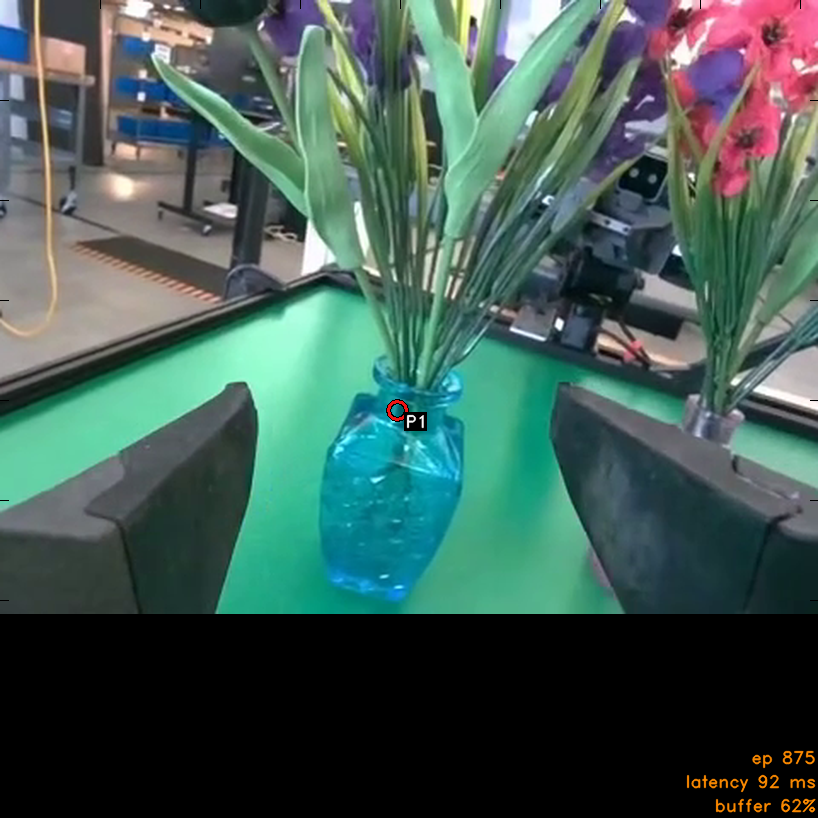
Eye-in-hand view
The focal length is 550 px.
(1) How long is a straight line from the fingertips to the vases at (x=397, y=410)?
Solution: Around 16.6 cm
